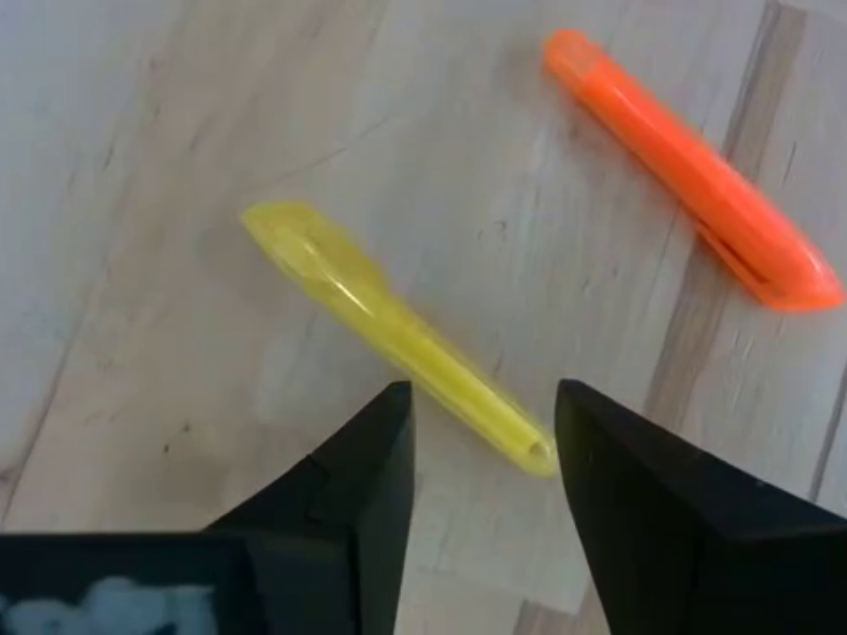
Are the jaws nearer the yellow marker at (392, 336) or the orange marker at (692, 177)?
=> The yellow marker.
